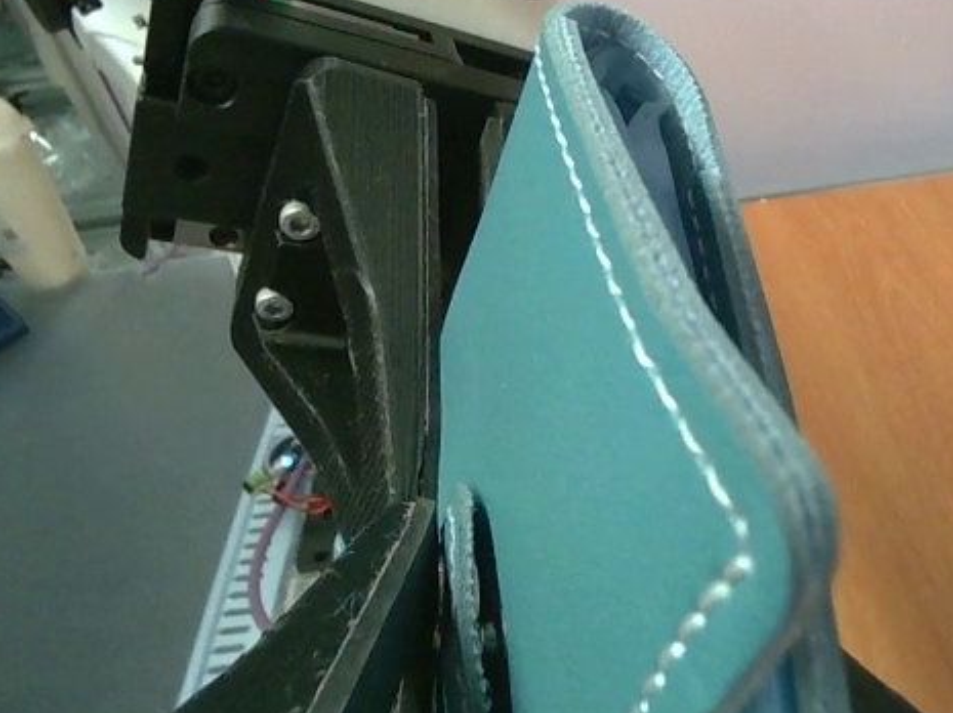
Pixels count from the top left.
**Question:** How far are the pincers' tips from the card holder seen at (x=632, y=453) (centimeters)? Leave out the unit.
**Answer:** 4.2

